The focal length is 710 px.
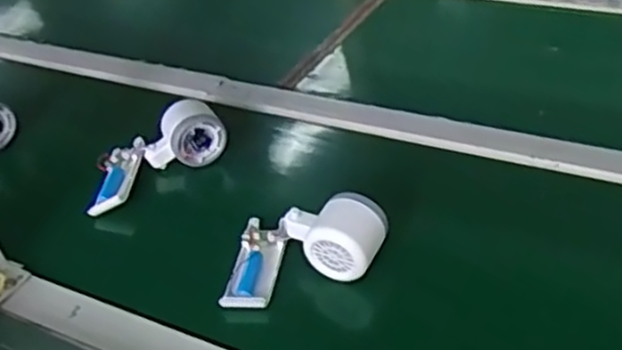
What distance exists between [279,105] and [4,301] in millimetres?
344

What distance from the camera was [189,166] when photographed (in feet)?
2.536

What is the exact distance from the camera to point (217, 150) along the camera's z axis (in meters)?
0.776

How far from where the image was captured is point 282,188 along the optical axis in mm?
780

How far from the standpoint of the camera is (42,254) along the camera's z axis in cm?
75.5

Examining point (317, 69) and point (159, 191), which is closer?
point (159, 191)

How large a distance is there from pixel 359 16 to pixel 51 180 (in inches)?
17.67

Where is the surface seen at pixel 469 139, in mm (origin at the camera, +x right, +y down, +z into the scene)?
(168, -38, 743)

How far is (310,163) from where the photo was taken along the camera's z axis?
0.781 meters

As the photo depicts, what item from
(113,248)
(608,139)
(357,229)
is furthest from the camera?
(608,139)

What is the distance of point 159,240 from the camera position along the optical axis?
0.745m

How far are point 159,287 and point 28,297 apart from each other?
0.470 feet

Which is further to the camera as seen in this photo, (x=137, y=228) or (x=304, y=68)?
(x=304, y=68)

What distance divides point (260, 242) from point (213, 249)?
5.80 inches

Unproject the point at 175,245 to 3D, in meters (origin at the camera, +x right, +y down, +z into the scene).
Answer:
(-0.140, 0.073, 0.755)

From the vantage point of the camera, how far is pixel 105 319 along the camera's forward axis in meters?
0.615

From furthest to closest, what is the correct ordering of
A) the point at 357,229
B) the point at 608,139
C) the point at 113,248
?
the point at 608,139 > the point at 113,248 > the point at 357,229

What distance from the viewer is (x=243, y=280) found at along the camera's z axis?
0.618 m

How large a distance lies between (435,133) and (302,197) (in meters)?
0.160

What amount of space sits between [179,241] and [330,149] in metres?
0.188

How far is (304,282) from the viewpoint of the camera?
0.636 meters

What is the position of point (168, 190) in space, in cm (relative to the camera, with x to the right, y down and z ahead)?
(-15.1, 1.6, 77.1)

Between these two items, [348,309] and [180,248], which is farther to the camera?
[180,248]
